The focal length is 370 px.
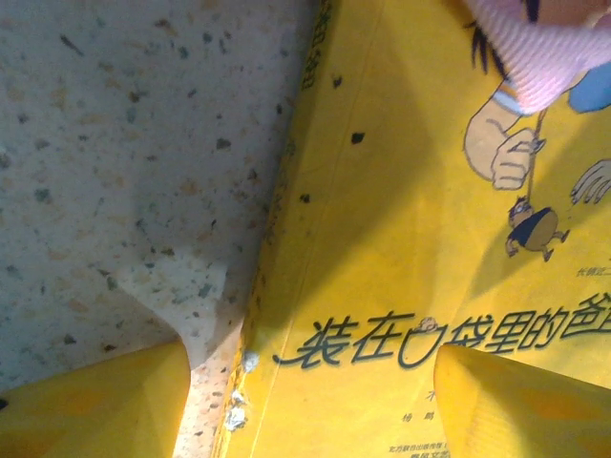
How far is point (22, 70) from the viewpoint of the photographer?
62 mm

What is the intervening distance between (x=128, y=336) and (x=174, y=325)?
0.034 feet

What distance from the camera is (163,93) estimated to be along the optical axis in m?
0.070

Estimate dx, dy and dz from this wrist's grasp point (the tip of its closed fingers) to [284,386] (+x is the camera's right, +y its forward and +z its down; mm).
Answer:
(-7, 0, 5)

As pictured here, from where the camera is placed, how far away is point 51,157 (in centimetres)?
6.8

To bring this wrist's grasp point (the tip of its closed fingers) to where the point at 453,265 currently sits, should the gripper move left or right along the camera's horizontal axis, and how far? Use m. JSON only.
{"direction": "right", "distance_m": 0.036}

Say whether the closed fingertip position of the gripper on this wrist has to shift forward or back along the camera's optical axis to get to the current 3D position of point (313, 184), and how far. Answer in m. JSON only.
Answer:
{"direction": "back", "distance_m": 0.019}

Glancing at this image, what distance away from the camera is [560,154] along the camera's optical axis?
0.090 meters

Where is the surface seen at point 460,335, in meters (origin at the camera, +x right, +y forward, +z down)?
(0.044, 0.104, 0.030)

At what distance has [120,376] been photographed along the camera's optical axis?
0.073 m

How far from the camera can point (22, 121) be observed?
0.064 m

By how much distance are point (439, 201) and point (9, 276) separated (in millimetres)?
92

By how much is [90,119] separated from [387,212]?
0.201ft

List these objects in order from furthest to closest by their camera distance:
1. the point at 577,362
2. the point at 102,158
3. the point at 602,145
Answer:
the point at 577,362
the point at 602,145
the point at 102,158

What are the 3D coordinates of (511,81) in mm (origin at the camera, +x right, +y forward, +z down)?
(43, 78, -31)

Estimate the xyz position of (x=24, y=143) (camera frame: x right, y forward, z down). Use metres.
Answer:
(-0.050, 0.066, -0.015)

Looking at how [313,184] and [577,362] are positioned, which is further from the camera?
[577,362]

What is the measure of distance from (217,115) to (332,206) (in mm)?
30

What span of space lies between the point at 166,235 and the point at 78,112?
28 mm

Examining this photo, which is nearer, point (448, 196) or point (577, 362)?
point (448, 196)

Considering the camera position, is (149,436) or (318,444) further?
(318,444)

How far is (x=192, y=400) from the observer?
0.326 ft

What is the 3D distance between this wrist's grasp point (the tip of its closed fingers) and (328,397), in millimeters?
13

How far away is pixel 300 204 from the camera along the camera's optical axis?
0.247 feet

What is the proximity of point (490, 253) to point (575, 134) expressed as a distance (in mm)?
35

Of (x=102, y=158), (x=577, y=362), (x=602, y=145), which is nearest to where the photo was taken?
(x=102, y=158)

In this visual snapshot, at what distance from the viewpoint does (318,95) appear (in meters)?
0.068
